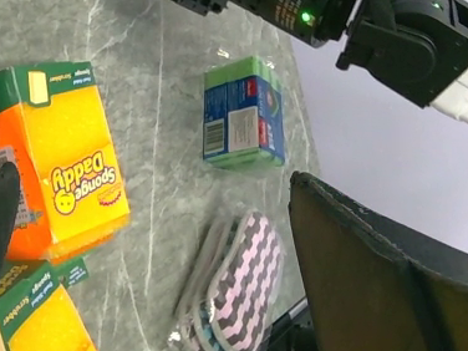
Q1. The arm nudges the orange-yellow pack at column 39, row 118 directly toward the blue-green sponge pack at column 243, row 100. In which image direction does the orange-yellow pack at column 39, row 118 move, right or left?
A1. Right.

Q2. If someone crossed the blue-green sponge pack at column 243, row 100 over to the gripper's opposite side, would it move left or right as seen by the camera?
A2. Left.

